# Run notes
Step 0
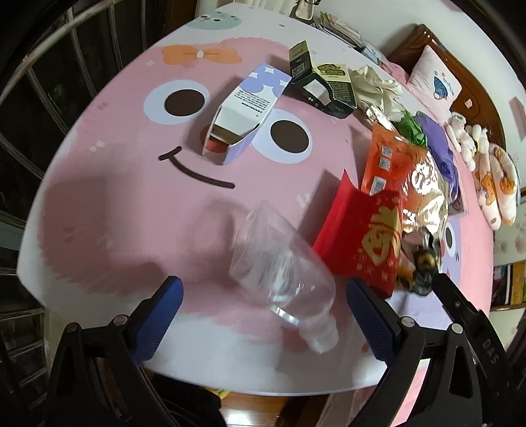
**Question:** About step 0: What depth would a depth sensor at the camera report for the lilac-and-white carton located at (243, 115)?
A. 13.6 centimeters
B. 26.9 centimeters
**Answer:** A

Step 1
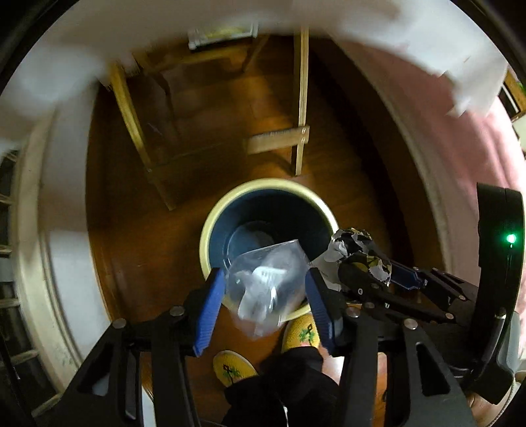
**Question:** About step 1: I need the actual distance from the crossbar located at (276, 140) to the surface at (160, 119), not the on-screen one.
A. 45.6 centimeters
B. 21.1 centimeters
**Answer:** A

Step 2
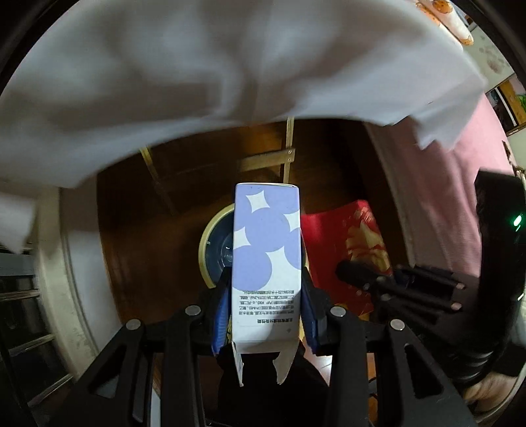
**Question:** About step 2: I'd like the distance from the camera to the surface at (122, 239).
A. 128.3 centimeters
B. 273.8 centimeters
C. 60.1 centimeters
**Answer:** C

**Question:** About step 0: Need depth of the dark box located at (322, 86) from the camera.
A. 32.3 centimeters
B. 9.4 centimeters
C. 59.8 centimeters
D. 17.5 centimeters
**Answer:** D

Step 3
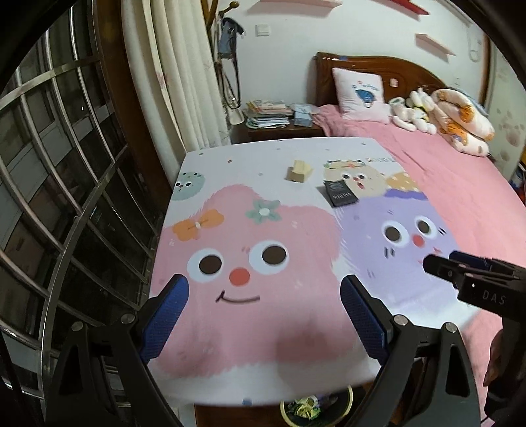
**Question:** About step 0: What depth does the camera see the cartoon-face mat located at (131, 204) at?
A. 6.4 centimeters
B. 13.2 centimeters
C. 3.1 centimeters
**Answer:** B

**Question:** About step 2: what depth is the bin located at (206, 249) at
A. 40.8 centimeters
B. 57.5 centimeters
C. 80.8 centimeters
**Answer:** A

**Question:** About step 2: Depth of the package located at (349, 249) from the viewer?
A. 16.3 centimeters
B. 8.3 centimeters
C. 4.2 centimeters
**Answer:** A

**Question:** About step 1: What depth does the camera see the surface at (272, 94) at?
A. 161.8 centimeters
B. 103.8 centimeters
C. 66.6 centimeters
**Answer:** C

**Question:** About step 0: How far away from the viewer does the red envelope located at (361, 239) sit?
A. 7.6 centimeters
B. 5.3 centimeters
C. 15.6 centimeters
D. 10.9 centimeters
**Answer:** C

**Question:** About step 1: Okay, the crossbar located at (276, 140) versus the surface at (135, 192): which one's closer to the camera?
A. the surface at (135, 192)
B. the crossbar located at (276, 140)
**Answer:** B

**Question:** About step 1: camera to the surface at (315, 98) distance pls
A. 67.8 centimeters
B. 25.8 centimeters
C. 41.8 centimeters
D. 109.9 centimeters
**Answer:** A

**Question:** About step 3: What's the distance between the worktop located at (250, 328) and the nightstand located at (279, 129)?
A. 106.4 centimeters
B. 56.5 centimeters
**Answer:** A

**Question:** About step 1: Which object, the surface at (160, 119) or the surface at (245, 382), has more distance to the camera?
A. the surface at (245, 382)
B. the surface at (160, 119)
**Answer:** B

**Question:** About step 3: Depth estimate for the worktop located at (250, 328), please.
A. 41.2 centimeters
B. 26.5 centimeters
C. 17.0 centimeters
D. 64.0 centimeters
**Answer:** B

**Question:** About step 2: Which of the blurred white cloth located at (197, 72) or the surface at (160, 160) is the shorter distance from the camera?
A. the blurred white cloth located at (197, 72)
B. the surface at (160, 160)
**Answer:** A

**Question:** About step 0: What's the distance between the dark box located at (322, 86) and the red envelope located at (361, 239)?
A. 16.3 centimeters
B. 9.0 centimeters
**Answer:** A

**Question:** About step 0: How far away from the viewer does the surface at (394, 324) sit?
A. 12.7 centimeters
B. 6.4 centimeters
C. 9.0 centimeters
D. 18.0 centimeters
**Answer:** B

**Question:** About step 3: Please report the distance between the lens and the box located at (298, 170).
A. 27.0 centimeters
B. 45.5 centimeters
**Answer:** B

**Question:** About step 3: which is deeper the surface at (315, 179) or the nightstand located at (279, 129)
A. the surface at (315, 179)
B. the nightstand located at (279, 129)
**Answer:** B

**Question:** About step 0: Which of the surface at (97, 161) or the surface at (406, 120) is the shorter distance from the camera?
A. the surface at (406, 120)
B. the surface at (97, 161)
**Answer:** B

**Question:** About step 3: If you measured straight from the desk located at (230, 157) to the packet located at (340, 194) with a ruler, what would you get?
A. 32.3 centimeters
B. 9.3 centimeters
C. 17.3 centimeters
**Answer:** A

